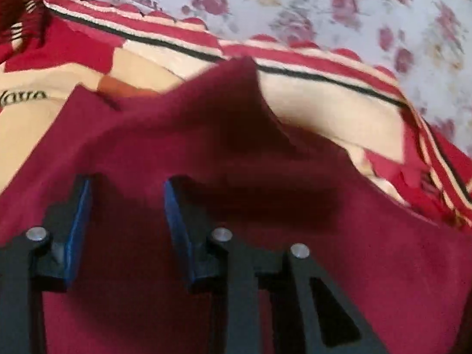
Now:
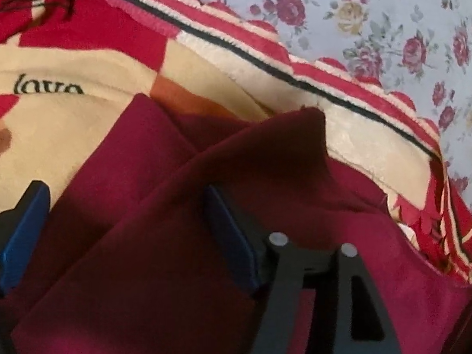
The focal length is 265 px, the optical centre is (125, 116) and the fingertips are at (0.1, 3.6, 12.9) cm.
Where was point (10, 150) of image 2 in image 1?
out of view
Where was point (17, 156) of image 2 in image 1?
out of view
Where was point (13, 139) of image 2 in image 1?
out of view
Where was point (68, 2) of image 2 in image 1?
[40, 32]
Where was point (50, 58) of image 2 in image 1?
[27, 77]
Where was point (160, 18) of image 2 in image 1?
[110, 33]
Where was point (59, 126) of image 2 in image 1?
[28, 122]
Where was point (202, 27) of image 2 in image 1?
[143, 33]
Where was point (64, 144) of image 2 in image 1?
[30, 133]
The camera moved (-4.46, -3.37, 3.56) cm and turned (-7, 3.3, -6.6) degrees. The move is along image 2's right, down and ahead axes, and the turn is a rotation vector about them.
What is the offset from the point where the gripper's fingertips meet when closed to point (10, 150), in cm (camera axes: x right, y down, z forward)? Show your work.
Same point in image 1: out of view, so can't triangulate
Depth ≈ 14.3 cm
Right of the camera ≈ -6.7 cm
Down from the camera ≈ 2.0 cm
From the fingertips = (right, down, depth) − fingertips = (-6.7, 2.0, 14.3) − (0.1, 3.6, 12.9) = (-6.8, -1.6, 1.4) cm
Would the fingertips close on that exact spot? no
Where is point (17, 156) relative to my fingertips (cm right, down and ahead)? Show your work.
Same point in image 1: out of view, so can't triangulate
Depth ≈ 14.2 cm
Right of the camera ≈ -6.2 cm
Down from the camera ≈ 2.3 cm
From the fingertips = (right, down, depth) − fingertips = (-6.2, 2.3, 14.2) − (0.1, 3.6, 12.9) = (-6.3, -1.3, 1.3) cm
Would the fingertips close on that exact spot? no
